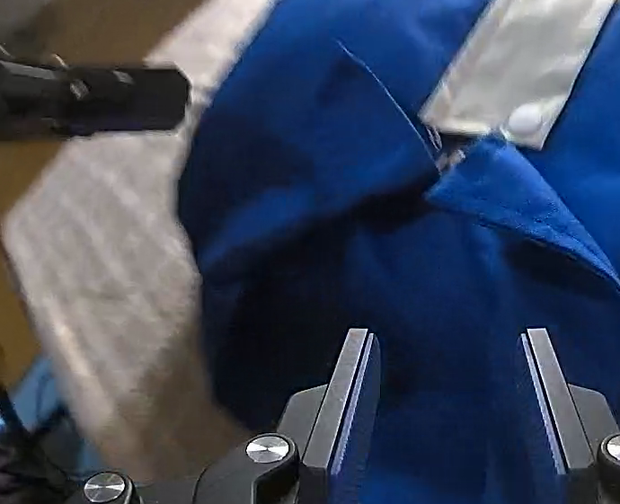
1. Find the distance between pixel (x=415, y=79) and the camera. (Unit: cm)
Roughly 21.9 cm from the viewpoint.
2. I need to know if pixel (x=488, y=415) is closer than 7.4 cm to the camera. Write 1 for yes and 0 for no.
0
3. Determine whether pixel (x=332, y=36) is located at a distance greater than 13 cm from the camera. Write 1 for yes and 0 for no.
1
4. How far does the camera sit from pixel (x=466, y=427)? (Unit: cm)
Pixel (x=466, y=427) sits about 16.7 cm away.
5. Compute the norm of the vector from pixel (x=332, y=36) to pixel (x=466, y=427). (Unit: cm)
Looks like 17.7 cm.
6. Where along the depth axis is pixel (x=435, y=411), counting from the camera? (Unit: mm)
It's roughly 175 mm from the lens.
